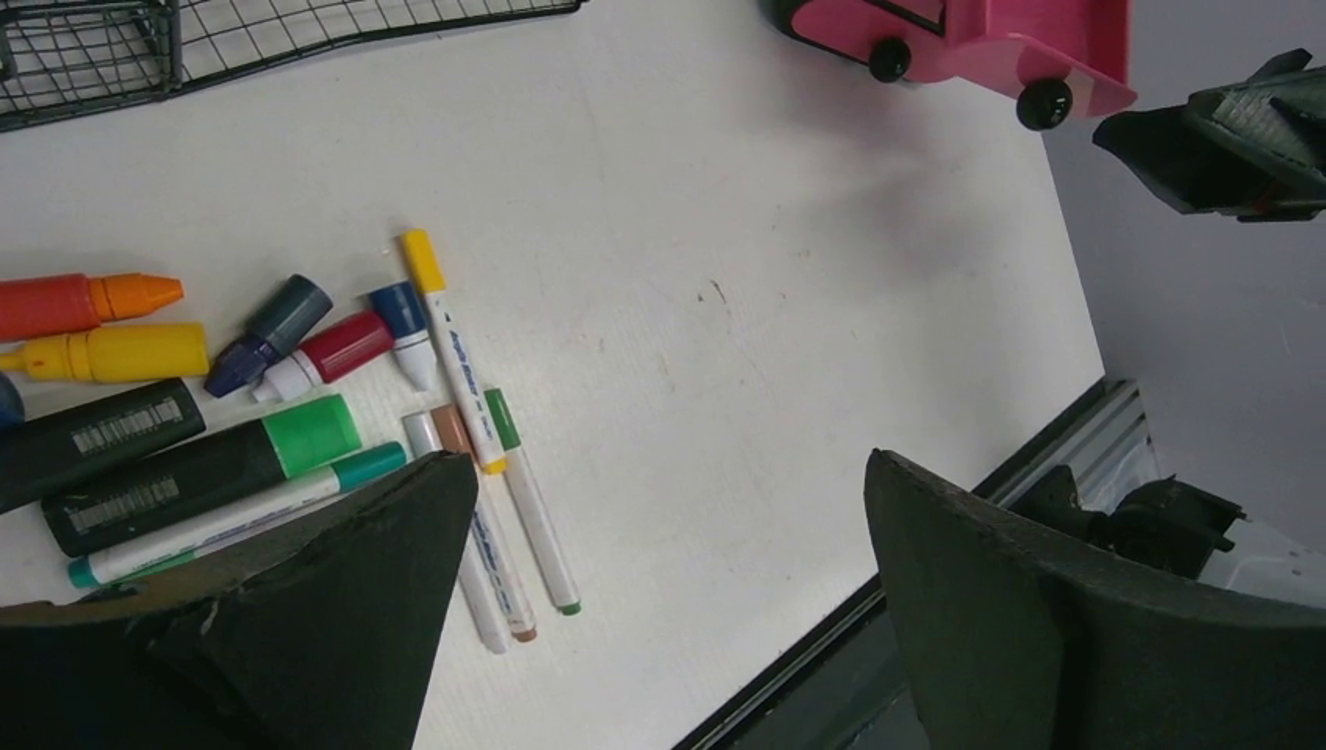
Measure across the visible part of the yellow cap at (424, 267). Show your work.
Actual size ≈ 3.0 cm
Edge pixels: (409, 230), (434, 291)
Size in pixels = √((434 - 409)² + (291 - 230)²) = 66 px
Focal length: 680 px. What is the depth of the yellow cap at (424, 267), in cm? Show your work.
Depth = focal length · actual size / size in pixels = 680 · 3.0 / 66 = 30.9 cm
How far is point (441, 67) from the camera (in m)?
0.342
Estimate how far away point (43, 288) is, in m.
0.234
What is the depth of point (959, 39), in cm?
36.9
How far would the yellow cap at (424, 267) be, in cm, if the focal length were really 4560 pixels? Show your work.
Depth = focal length · actual size / size in pixels = 4560 · 3.0 / 66 = 207.3 cm
